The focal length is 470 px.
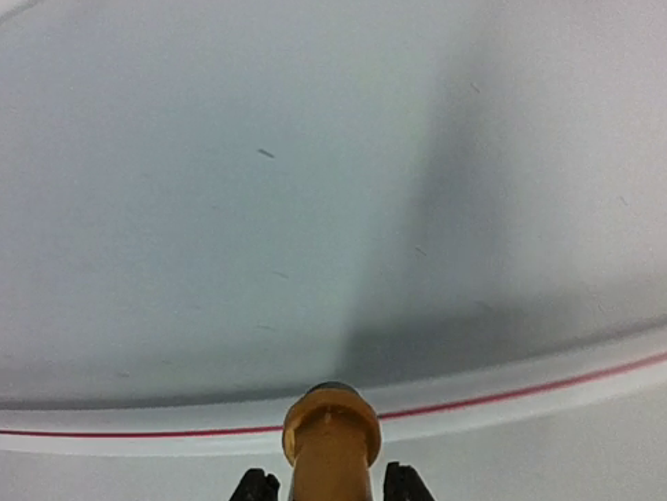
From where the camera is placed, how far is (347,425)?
112 millimetres

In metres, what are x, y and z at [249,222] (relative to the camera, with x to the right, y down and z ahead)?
(-0.045, -0.015, 0.252)

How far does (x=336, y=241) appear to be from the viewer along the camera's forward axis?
0.793ft

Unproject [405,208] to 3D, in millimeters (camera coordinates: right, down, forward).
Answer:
(37, -21, 240)

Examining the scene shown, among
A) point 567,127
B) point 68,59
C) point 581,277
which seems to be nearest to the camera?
point 581,277

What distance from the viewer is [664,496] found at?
178 mm

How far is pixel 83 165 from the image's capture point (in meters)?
0.283

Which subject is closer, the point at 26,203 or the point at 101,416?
the point at 101,416

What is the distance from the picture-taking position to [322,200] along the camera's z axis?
0.815 feet

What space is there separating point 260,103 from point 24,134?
7.73 inches

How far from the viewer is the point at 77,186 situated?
0.279 m

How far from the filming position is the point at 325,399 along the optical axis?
0.384 feet

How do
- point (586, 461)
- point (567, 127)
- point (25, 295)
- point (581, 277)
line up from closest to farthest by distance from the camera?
point (586, 461) < point (581, 277) < point (567, 127) < point (25, 295)

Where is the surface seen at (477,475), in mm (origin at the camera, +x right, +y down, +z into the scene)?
(68, 106, 200)

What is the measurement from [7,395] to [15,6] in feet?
1.230

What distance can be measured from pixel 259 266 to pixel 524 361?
14.2cm

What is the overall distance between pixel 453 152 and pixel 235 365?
159 mm

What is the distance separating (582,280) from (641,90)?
131 millimetres

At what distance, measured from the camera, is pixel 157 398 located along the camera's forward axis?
9.20 inches

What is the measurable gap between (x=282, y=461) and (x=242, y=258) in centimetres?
10.7

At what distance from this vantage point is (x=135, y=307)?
25.0cm

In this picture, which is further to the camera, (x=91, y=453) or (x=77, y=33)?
(x=77, y=33)

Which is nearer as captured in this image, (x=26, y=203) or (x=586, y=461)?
(x=586, y=461)
